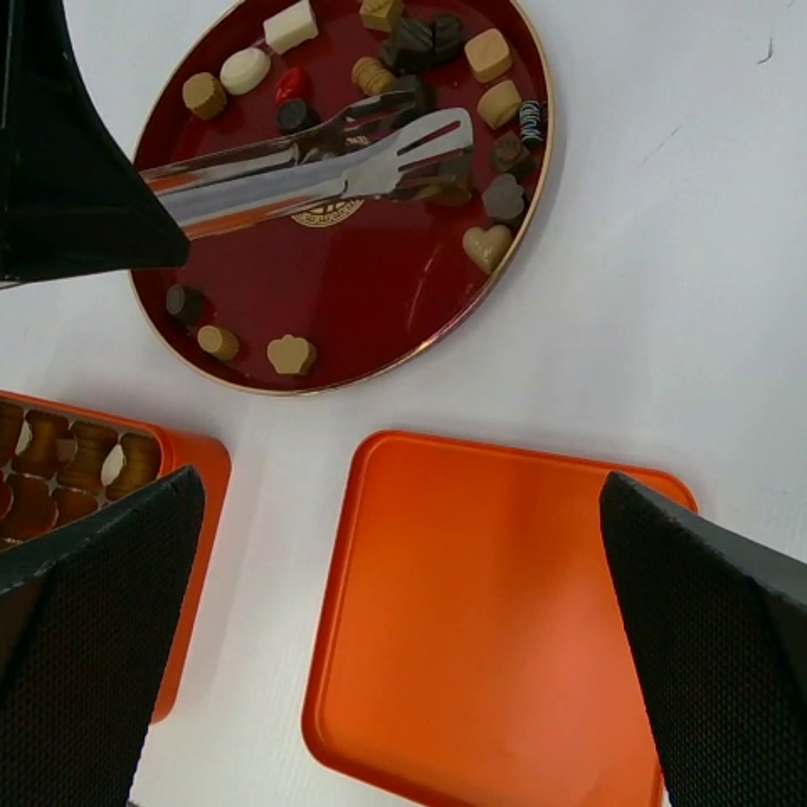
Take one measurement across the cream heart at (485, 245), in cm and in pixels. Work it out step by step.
Physical size ~ 2.5 cm
Edges: (472, 259), (504, 227)
Size in the image = sqrt((504 - 472)**2 + (259 - 227)**2) = 45 px
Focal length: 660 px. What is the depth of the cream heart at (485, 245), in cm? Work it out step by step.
Depth = focal length * physical size / size in the image = 660 * 2.5 / 45 = 36.7 cm
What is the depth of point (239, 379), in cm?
41.4
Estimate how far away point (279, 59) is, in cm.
46.3
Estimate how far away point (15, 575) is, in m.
0.08
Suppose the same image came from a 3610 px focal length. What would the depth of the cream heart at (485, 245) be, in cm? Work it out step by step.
Depth = focal length * physical size / size in the image = 3610 * 2.5 / 45 = 200.6 cm
